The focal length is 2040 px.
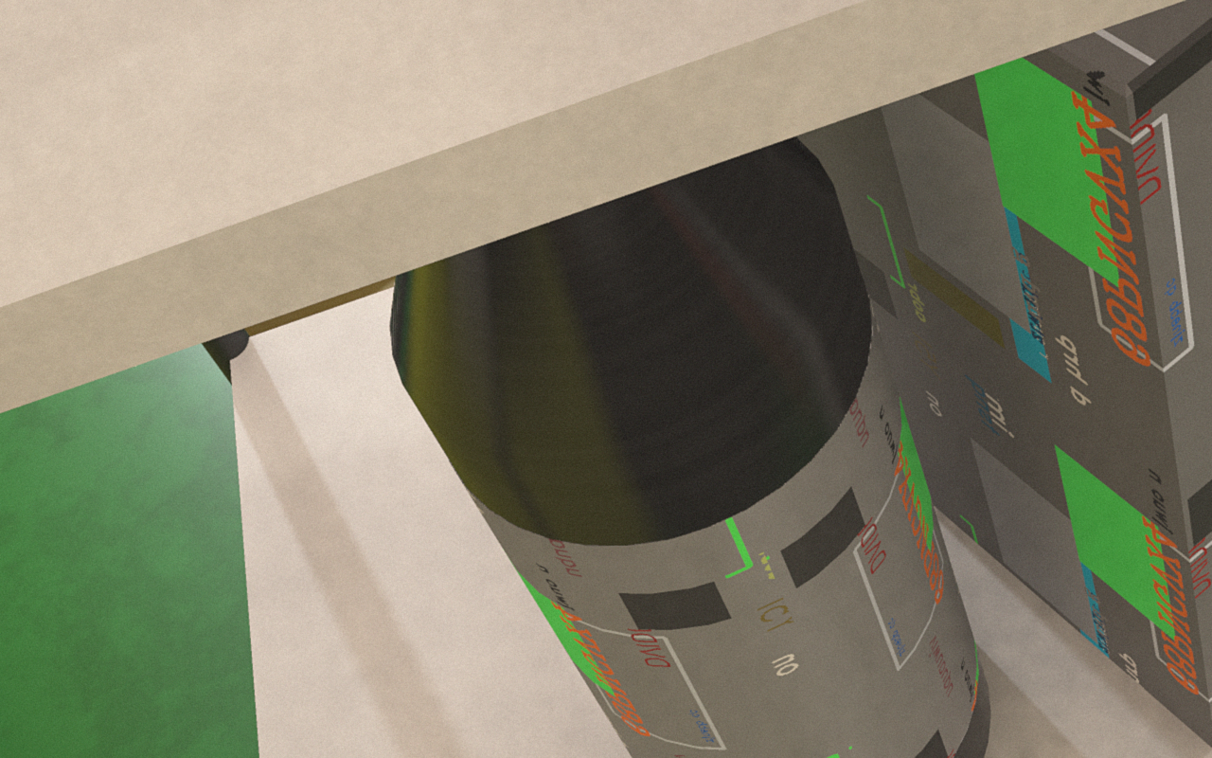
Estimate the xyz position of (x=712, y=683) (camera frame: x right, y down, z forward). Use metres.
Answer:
(0.015, 0.044, 0.291)

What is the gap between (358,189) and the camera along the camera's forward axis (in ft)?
0.60

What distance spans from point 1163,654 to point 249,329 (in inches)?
18.67

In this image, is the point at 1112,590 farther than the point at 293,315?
No

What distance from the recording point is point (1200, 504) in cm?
28.5

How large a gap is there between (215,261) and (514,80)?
0.03 metres

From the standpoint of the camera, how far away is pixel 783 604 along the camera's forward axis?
279mm

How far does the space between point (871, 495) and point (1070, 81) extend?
0.07 metres

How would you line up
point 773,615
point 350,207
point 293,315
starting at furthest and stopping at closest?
point 293,315
point 773,615
point 350,207

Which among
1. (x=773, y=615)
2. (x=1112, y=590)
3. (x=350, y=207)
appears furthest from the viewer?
(x=1112, y=590)

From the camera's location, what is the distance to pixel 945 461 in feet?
1.18

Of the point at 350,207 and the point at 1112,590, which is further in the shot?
the point at 1112,590

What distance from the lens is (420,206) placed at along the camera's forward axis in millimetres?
185

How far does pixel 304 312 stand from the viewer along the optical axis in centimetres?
75.8

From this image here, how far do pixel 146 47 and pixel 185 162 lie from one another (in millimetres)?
19

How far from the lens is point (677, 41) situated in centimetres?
18.0

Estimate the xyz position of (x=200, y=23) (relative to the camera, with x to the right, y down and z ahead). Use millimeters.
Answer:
(-40, -35, 202)

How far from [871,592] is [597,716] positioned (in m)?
0.10

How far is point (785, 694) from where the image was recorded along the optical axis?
0.969 ft

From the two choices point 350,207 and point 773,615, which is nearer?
point 350,207

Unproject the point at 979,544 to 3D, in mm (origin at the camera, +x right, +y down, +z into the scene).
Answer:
(69, 30, 374)

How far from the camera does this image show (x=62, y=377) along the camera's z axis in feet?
0.63
